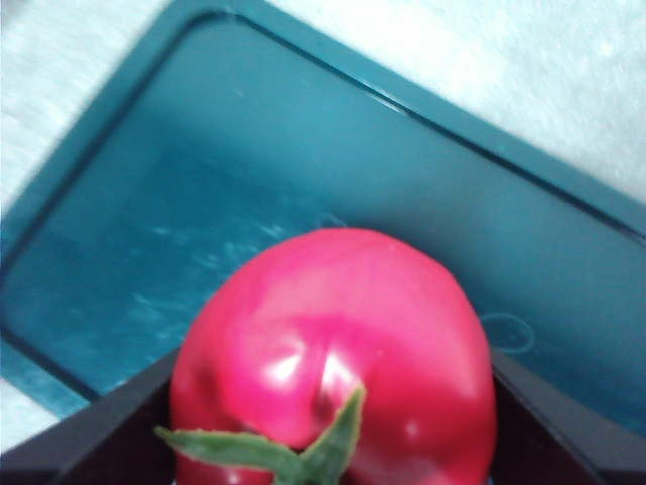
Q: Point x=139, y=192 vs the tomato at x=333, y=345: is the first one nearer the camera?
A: no
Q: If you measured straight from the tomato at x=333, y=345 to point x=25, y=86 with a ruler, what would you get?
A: 7.0 inches
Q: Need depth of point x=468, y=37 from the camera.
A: 7.0 inches
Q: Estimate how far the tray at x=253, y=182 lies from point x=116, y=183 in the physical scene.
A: 2.0 inches
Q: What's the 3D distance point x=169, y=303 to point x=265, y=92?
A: 3.4 inches
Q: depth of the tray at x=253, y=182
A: 6.5 inches
